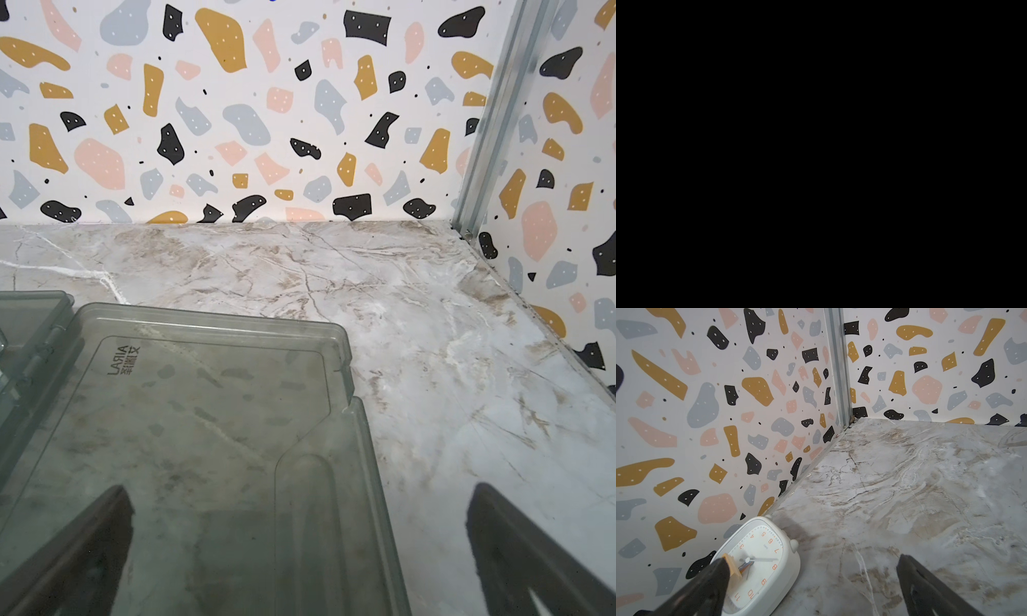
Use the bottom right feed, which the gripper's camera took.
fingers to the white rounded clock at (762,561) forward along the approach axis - 7 centimetres
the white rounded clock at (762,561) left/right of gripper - Left
